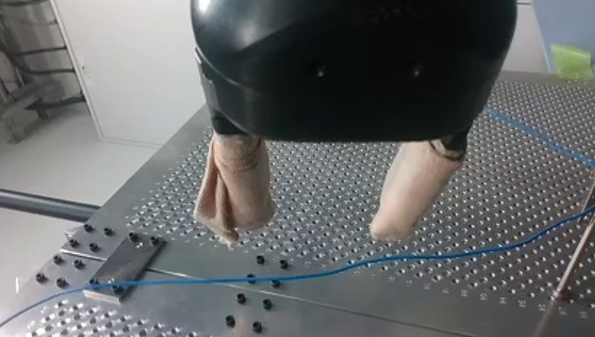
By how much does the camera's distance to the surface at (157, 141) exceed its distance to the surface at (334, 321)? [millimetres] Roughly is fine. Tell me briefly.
Around 1575 millimeters deeper.
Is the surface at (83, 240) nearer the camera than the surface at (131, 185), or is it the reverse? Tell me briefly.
It's the surface at (83, 240).
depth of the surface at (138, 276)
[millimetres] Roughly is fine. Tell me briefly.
Approximately 516 millimeters.
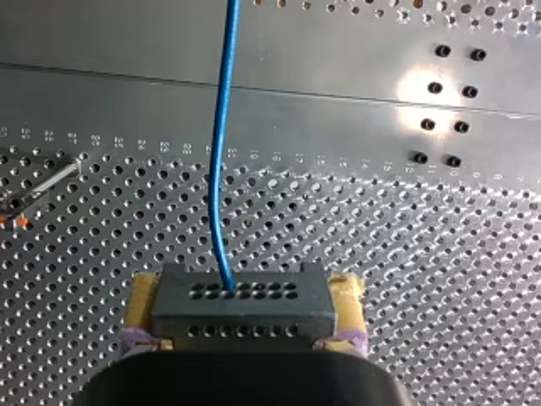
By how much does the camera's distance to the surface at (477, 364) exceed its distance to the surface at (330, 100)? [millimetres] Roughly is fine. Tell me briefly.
Around 84 millimeters deeper.
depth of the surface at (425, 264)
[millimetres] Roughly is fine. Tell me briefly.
Approximately 494 millimeters.
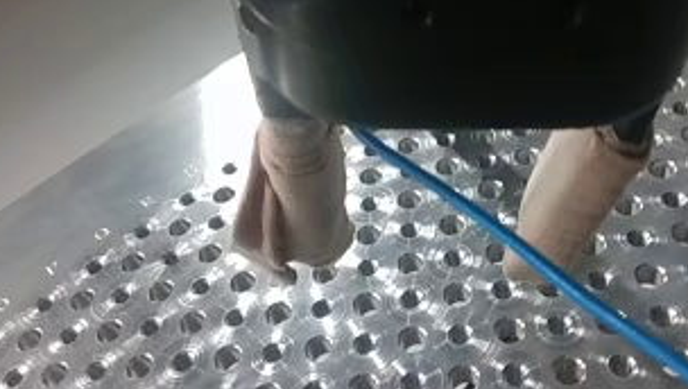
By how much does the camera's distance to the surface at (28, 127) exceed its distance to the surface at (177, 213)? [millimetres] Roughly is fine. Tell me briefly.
Around 1386 millimeters deeper.
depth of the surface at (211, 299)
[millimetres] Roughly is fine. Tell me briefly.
Approximately 230 millimeters.
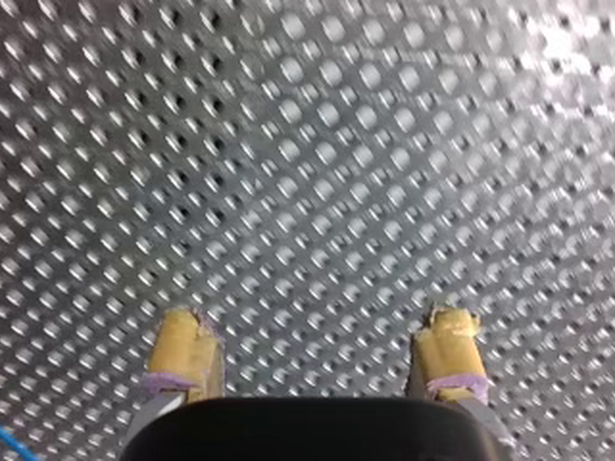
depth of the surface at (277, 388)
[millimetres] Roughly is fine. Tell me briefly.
Approximately 362 millimeters.
